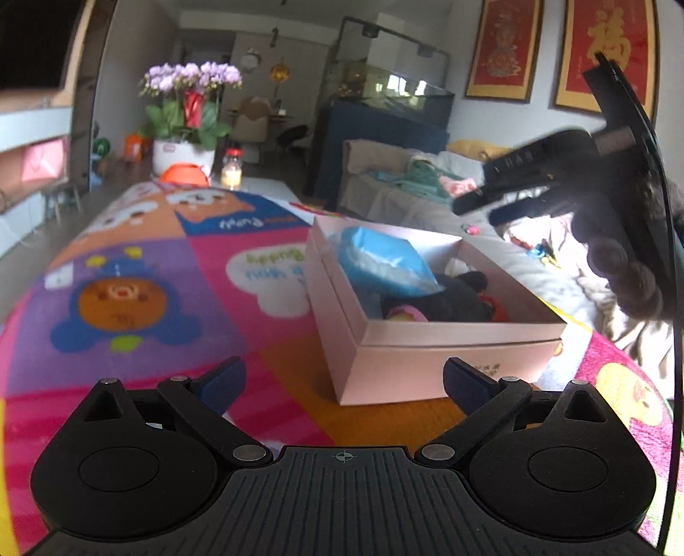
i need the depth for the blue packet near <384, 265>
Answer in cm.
Roughly 24.2 cm.

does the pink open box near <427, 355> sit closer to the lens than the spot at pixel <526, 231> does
Yes.

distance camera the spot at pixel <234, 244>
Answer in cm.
Roughly 36.9 cm.

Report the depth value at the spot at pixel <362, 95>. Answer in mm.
Roughly 2208 mm.

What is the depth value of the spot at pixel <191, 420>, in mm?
Roughly 69 mm.

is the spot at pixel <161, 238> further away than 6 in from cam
Yes.

